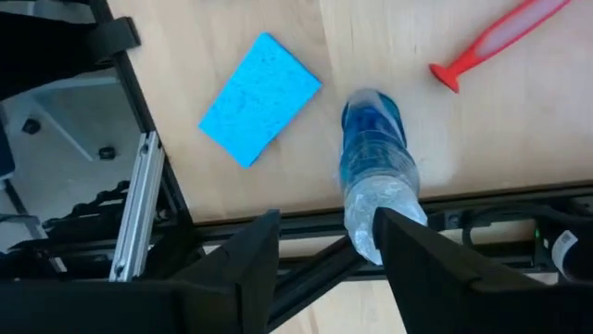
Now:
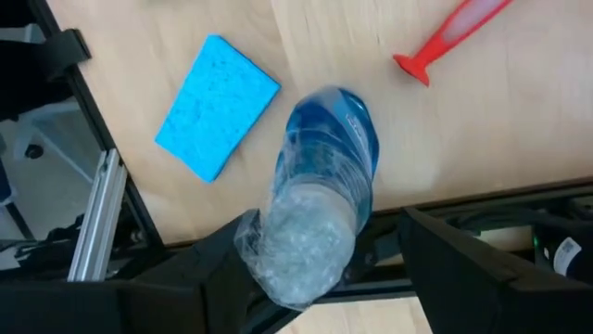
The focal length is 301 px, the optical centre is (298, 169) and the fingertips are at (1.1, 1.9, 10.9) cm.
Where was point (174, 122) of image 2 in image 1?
[219, 110]
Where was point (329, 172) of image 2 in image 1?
[395, 167]
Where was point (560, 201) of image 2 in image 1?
[563, 199]
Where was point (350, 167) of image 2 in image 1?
[408, 163]
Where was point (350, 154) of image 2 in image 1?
[402, 153]
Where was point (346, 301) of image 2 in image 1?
[363, 280]
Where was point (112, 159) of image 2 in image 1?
[153, 141]
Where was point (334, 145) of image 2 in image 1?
[394, 144]
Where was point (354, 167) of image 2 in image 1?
[410, 163]
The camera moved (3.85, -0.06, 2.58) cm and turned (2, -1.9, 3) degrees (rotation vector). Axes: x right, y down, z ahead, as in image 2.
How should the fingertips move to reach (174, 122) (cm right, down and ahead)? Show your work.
Match in image 1: (219, 110)
Lens distortion: small
Corrected for the turn = (219, 110) rotated by (-2, 1.9, -3) degrees = (227, 125)
Disparity in x = 227 - 174 = 53 px
Pixels from centre = 227 - 298 = -71 px
Depth = (focal length * move right - pixels from centre * move ahead) / disparity = (301 * 3.85 - (-71) * 2.58) / 53 = (1158.85 - (-183.18)) / 53 = 1342.03 / 53 = 25.3 cm
Right of the camera = (x - centre x) * depth / focal length = (174 - 298) * 25.3 / 301 = -10.4 cm
Down from the camera = (y - centre y) * depth / focal length = (122 - 169) * 25.3 / 301 = -4.0 cm
From the fingertips = (right, down, depth) - fingertips = (-10.4, -4.0, 25.3) - (1.1, 1.9, 10.9) = (-11.5, -5.9, 14.4) cm
Between the fingers? no
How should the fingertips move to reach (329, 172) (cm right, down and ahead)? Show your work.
Match in image 1: (395, 167)
Lens distortion: small
Corrected for the turn = (395, 167) rotated by (-2, 1.9, -3) degrees = (406, 172)
Disparity in x = 406 - 329 = 77 px
Pixels from centre = 406 - 298 = 108 px
Depth = (focal length * move right - pixels from centre * move ahead) / disparity = (301 * 3.85 - 108 * 2.58) / 77 = (1158.85 - 278.64) / 77 = 880.21 / 77 = 11.4 cm
Right of the camera = (x - centre x) * depth / focal length = (329 - 298) * 11.4 / 301 = 1.2 cm
Down from the camera = (y - centre y) * depth / focal length = (172 - 169) * 11.4 / 301 = 0.1 cm
From the fingertips = (right, down, depth) - fingertips = (1.2, 0.1, 11.4) - (1.1, 1.9, 10.9) = (0.1, -1.8, 0.5) cm
Between the fingers? maybe
